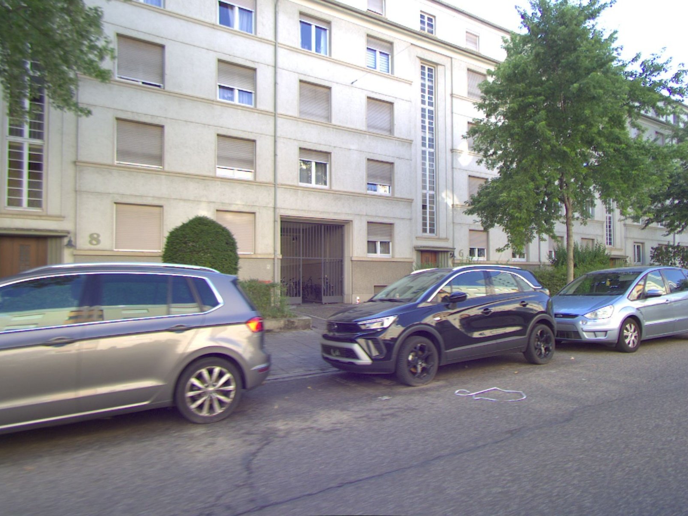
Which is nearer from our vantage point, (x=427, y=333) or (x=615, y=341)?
(x=427, y=333)

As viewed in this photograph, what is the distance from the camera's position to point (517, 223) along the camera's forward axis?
1596 centimetres

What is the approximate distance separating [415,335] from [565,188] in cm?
1029

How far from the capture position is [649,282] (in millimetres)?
8511

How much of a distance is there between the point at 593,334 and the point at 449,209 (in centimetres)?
1629

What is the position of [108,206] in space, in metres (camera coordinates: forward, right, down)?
(15.55, -8.43, -1.78)

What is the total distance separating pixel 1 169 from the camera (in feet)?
47.3

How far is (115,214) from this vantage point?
15728 mm

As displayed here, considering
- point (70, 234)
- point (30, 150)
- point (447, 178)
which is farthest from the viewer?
point (447, 178)

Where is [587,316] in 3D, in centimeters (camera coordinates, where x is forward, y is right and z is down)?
(779, 458, 105)

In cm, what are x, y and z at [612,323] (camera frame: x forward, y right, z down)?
(768, 500, 116)

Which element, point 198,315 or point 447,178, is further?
point 447,178

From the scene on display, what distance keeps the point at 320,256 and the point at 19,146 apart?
13.1 m

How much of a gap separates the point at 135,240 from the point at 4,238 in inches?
152

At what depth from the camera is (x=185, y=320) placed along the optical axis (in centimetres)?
428

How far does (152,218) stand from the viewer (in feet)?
53.7

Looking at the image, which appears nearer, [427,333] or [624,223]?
[427,333]

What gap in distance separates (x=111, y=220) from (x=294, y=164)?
757 centimetres

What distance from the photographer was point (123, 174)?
1578cm

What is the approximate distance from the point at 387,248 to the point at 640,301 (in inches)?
552

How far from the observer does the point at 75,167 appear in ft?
49.6

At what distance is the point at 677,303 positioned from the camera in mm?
8679

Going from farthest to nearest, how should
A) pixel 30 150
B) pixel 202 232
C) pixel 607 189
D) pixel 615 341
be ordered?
pixel 30 150
pixel 607 189
pixel 202 232
pixel 615 341
